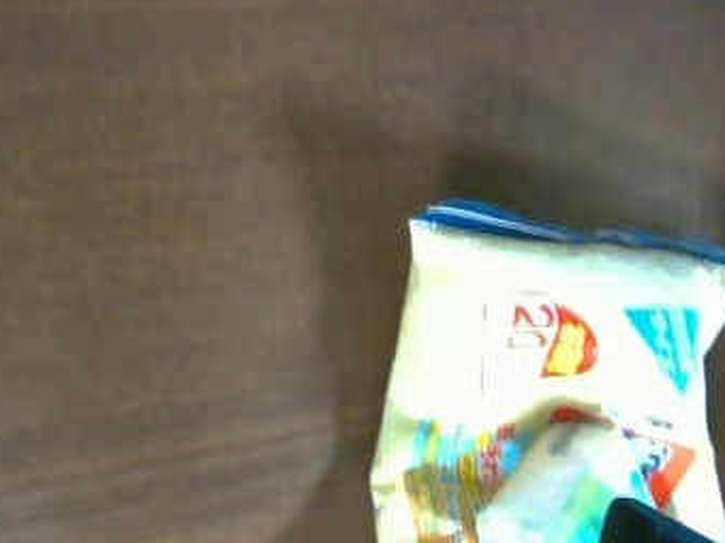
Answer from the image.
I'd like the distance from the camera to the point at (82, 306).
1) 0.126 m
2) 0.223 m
2) 0.223 m
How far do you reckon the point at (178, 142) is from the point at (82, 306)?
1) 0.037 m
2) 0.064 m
2) 0.064 m
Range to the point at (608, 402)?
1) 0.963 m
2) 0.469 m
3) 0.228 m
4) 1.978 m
3) 0.228 m
